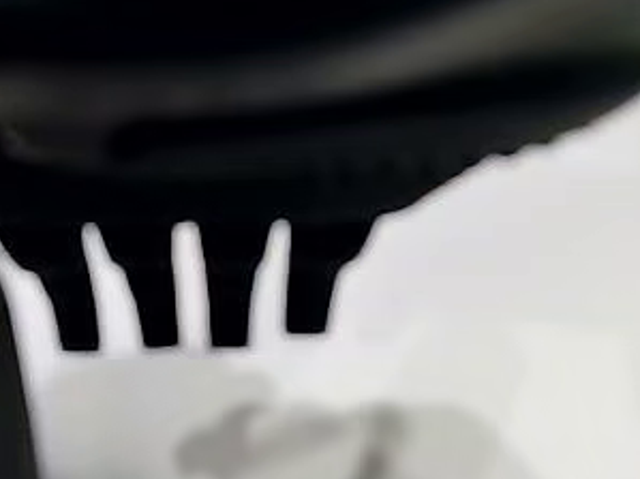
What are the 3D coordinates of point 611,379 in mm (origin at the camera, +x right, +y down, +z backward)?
(78, 39, -185)

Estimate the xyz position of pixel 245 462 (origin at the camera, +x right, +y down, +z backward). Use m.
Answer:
(-0.024, 0.072, -0.198)

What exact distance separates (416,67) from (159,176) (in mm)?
27

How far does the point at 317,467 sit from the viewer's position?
19.2 centimetres

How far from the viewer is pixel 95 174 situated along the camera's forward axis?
65 mm

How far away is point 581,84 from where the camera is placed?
6.4cm

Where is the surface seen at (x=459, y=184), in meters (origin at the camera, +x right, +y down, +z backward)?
(0.044, -0.016, -0.226)

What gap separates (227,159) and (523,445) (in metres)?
0.15

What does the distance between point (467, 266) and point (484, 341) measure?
0.084 ft

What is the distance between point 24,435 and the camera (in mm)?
75

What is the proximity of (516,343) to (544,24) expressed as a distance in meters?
0.15

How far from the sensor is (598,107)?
0.07 metres

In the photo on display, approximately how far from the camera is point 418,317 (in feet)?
0.67

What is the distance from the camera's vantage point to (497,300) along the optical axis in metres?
0.20

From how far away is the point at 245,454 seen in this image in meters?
0.20

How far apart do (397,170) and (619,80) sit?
0.068 ft

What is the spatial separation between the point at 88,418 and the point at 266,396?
0.07 metres

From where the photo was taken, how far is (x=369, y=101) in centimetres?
5.9
